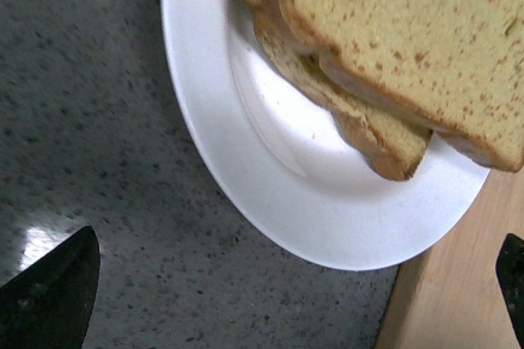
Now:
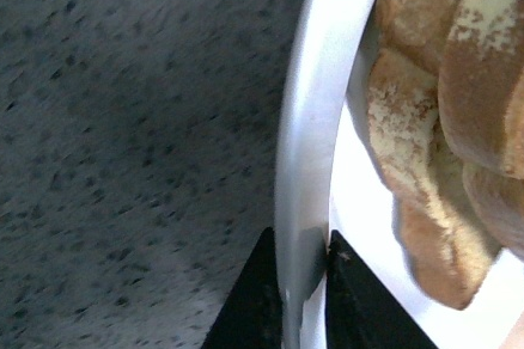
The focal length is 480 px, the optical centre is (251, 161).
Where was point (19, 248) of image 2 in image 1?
[116, 126]
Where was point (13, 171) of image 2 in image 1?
[107, 82]
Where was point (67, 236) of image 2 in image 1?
[139, 121]
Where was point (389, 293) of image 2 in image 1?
on the gripper
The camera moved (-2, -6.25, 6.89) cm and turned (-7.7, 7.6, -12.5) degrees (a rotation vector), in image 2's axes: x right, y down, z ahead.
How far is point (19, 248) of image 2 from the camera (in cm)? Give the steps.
Same point in image 1: (116, 126)
Lens distortion: small
Corrected for the turn = (116, 126) rotated by (7.7, -7.6, 12.5) degrees = (60, 19)
Shift in y = 19 - 248 = -229 px
Pixels from centre = 19 - 161 = -142 px
Depth = (focal length * move down - pixels from centre * move ahead) / shift = (480 * (-6.25) - (-142) * 6.89) / (-229) = (-3000 - (-978.38)) / (-229) = -2021.62 / (-229) = 8.8 cm
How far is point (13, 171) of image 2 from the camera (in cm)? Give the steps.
Same point in image 1: (107, 82)
Lens distortion: small
Corrected for the turn = (107, 82) rotated by (7.7, -7.6, 12.5) degrees = (58, -31)
Shift in y = -31 - 171 = -202 px
Pixels from centre = -31 - 161 = -192 px
Depth = (focal length * move down - pixels from centre * move ahead) / shift = (480 * (-6.25) - (-192) * 6.89) / (-202) = (-3000 - (-1322.88)) / (-202) = -1677.12 / (-202) = 8.3 cm
